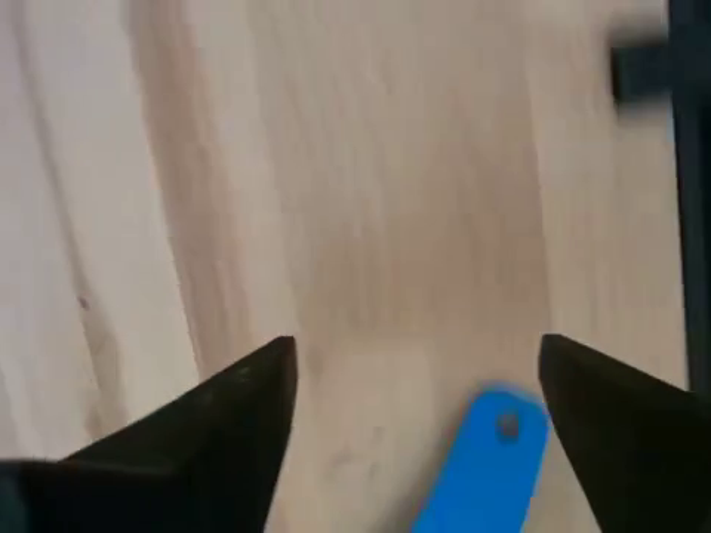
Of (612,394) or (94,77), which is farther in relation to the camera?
(94,77)

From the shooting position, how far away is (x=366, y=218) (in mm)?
184

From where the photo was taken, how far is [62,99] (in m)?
0.197

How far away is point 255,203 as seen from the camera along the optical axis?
19.1cm

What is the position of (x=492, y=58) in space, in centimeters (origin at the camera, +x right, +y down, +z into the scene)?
(4.9, -7.4, 16.8)

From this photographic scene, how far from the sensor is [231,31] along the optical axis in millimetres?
181

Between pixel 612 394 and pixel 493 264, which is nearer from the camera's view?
pixel 612 394

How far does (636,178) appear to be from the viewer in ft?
0.546

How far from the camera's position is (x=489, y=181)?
17.5 cm

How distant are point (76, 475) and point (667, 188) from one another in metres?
0.189

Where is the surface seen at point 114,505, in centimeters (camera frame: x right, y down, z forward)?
(-2.1, 2.1, 4.3)

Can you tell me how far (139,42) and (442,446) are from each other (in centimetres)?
19.9

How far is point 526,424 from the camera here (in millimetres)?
184

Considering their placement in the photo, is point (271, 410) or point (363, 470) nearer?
point (271, 410)

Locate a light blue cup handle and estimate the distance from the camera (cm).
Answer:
(489,453), 18.5 cm

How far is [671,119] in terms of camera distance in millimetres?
161

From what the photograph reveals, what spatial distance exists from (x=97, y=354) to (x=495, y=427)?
172 millimetres

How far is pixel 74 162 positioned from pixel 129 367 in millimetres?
89
